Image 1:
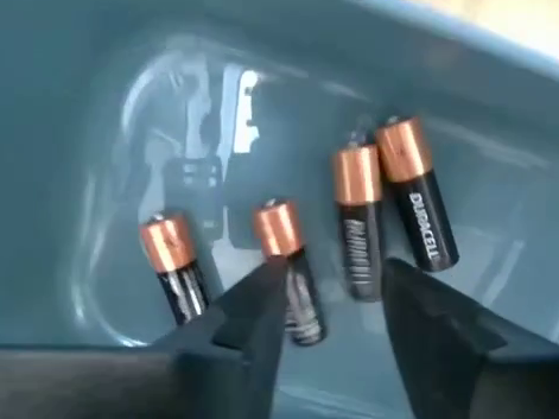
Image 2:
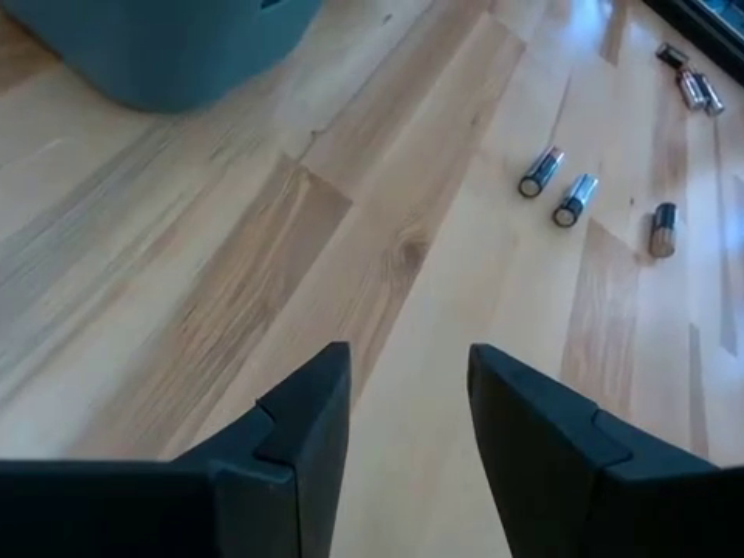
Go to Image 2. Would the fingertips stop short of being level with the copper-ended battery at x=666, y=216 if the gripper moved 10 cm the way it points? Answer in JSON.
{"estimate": true}

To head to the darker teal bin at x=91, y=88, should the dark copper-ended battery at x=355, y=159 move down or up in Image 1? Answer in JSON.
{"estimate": "up"}

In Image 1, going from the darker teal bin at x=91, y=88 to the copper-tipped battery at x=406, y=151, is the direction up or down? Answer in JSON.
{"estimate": "down"}

